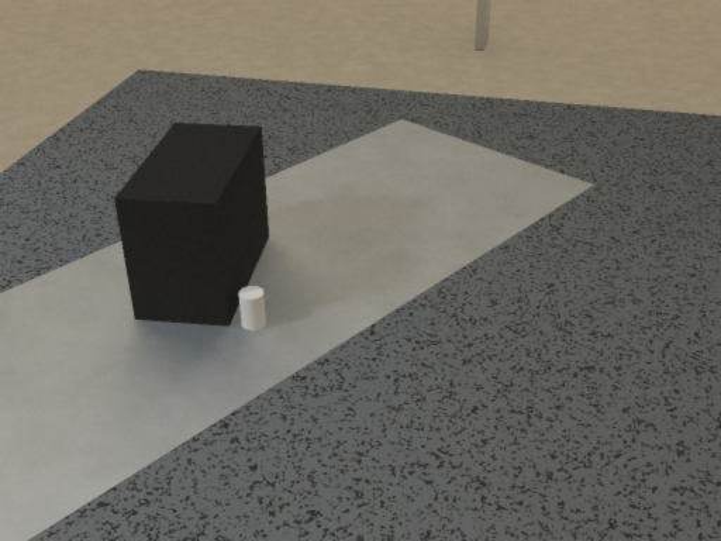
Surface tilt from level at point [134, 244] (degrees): 90
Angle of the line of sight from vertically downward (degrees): 58
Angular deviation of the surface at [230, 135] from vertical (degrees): 90
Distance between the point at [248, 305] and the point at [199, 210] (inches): 2.9
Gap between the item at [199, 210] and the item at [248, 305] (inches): 0.3
